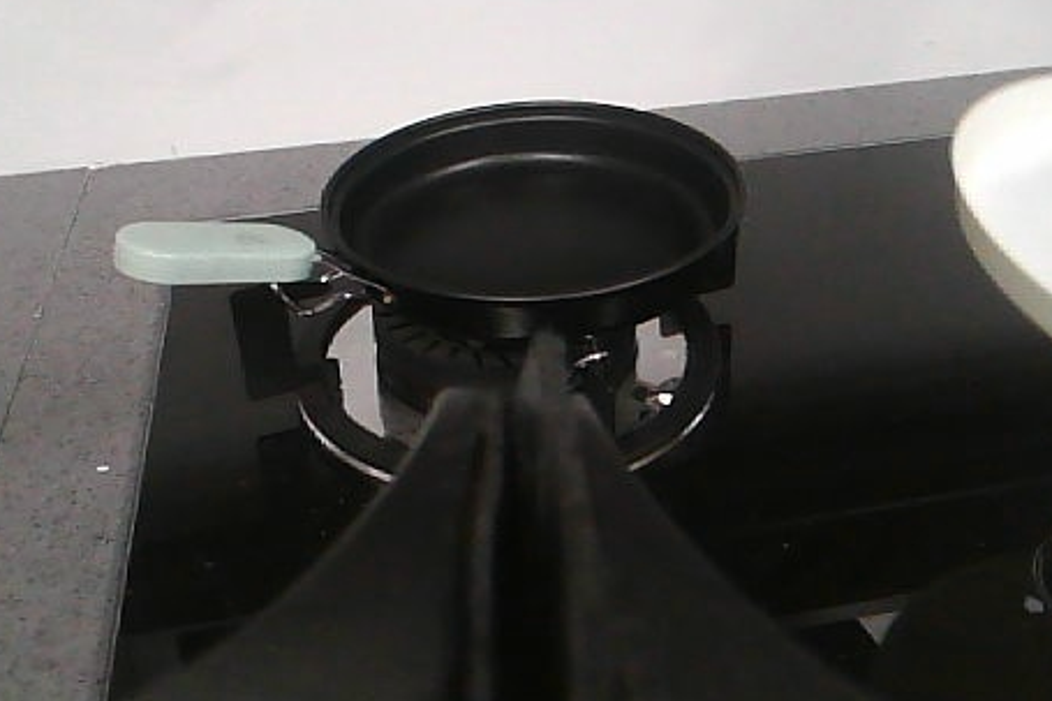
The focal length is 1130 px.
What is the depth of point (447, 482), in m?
0.097
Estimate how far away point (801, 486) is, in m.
0.415
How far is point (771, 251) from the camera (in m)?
0.571
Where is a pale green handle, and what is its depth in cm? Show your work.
Pixel: (165, 253)
Endpoints: (114, 253), (315, 253)
Apparent span = 315 - 114 = 201 px
Actual span ≈ 6.5 cm
Depth = focal length × actual span / apparent span = 1130 × 6.5 / 201 = 36.5 cm
